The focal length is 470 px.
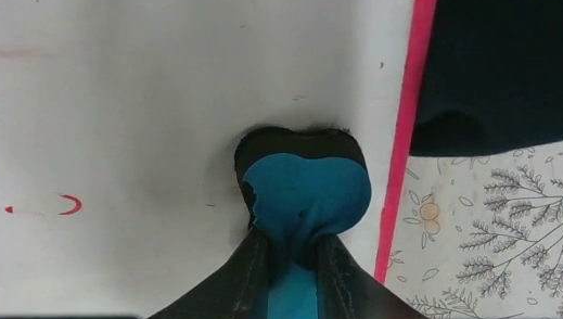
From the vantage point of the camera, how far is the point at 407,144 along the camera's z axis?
14.6 cm

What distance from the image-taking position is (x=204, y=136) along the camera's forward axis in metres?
0.136

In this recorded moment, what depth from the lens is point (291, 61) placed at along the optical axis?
0.408 feet

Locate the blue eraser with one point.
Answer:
[306,201]

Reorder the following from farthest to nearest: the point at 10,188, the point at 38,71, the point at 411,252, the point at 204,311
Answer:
1. the point at 411,252
2. the point at 10,188
3. the point at 38,71
4. the point at 204,311

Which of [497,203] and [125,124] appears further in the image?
[497,203]

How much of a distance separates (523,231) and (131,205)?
251mm

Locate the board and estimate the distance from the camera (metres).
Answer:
[103, 47], 0.115 metres

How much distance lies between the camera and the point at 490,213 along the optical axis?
29.4cm

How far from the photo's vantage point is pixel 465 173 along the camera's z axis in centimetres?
29.5

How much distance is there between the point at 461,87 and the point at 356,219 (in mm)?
46

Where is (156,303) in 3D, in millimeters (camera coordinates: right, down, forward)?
(-49, 56, 182)

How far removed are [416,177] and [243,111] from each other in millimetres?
189

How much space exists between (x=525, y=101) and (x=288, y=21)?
0.068 meters

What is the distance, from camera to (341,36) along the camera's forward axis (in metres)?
0.121

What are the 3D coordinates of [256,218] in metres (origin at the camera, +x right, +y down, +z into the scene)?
(-0.007, 0.016, 0.130)

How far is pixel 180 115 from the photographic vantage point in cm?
13.0

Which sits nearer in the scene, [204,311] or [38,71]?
[204,311]

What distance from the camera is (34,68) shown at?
0.376ft
